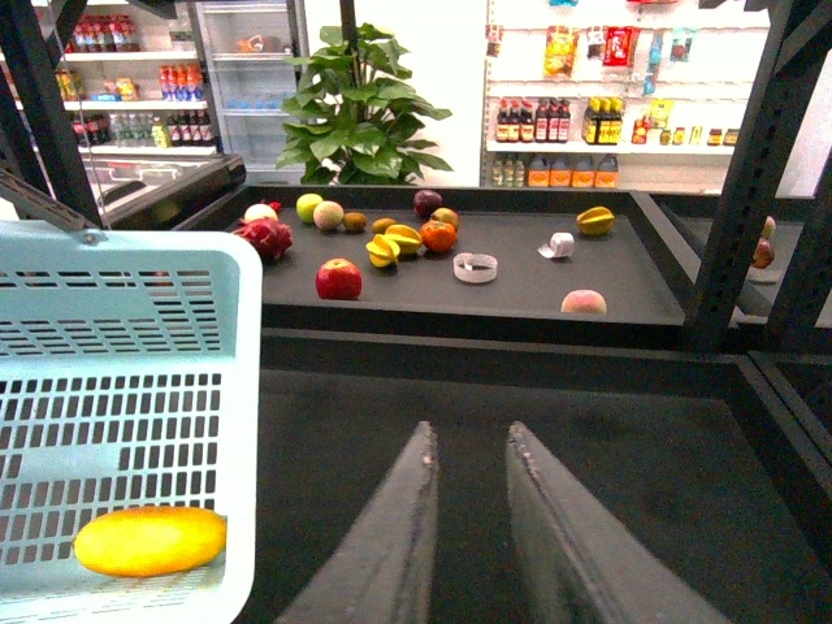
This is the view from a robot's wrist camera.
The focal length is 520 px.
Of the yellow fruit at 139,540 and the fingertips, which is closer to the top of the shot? The fingertips.
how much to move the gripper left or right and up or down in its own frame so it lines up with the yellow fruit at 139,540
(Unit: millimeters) 224 mm to the left, 280 mm down.
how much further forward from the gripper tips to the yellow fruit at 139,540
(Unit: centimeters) 18.3 cm.
